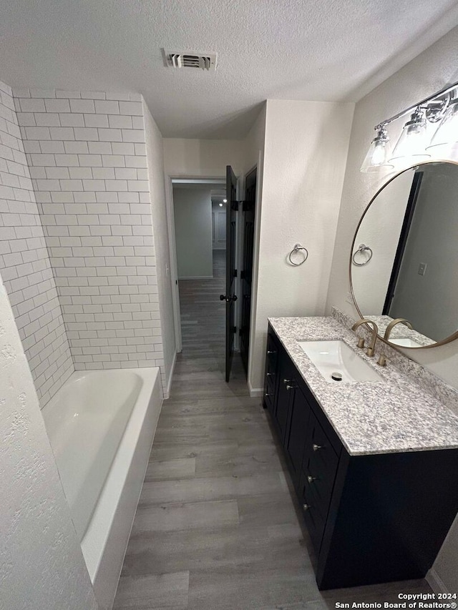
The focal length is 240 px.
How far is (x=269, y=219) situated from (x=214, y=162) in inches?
46.1

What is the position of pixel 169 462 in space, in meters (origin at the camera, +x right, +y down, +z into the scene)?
(-0.44, 1.16, 1.77)

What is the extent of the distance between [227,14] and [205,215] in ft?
17.9

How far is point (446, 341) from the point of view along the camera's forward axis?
1.09m

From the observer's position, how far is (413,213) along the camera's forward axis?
127cm

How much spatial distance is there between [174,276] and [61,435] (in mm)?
1860

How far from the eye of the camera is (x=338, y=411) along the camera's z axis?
1.05m

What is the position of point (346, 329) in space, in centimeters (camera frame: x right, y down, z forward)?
(89, 18, 182)

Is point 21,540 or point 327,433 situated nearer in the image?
point 21,540

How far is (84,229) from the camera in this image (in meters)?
1.82

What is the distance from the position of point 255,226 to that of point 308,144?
0.67m

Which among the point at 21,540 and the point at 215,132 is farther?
the point at 215,132

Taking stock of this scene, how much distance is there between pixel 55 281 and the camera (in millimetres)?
1916

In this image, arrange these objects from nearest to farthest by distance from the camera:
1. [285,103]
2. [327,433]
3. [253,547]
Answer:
[327,433] → [253,547] → [285,103]

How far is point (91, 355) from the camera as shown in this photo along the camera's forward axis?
2.14m

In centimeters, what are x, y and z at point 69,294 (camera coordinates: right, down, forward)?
(-130, -8, 196)

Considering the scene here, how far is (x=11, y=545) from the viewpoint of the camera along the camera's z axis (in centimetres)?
54

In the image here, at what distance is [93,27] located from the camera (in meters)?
1.02

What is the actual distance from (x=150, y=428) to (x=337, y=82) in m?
2.63

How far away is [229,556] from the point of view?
1.28 meters

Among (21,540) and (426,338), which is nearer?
(21,540)

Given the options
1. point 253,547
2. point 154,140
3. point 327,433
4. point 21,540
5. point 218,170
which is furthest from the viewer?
point 218,170

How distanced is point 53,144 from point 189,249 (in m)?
4.89
